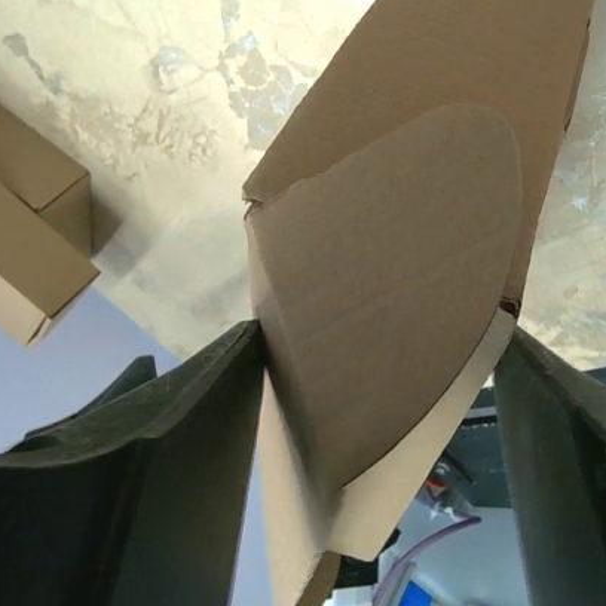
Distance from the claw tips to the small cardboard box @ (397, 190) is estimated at 0.037m.
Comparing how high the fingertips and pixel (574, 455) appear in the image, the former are higher.
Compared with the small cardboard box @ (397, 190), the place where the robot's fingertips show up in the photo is lower.
